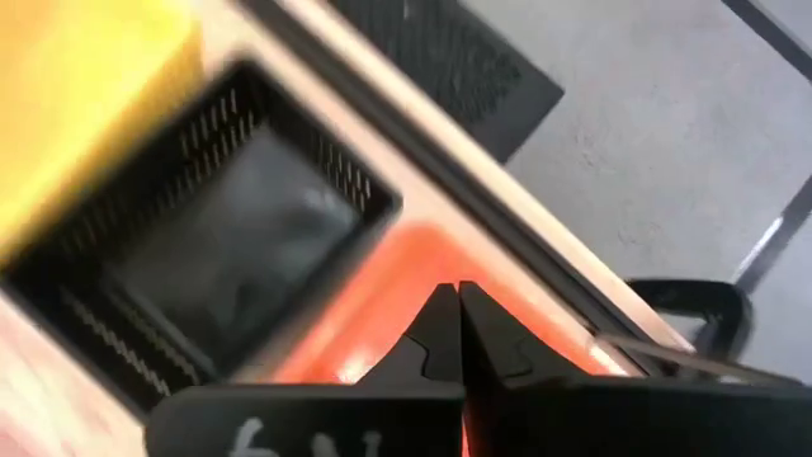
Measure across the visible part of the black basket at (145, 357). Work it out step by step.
Actual size ≈ 15.3 cm
Edge pixels: (80, 358), (331, 135)
Apparent size = √((331 - 80)² + (358 - 135)²) = 336 px
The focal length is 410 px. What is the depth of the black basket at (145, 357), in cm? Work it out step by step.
Distance from the camera = focal length · actual size / apparent size = 410 · 15.3 / 336 = 18.7 cm
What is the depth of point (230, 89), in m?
0.210
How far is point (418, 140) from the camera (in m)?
0.299
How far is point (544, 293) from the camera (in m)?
0.301
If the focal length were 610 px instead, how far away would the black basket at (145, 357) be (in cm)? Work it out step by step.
Distance from the camera = focal length · actual size / apparent size = 610 · 15.3 / 336 = 27.8 cm
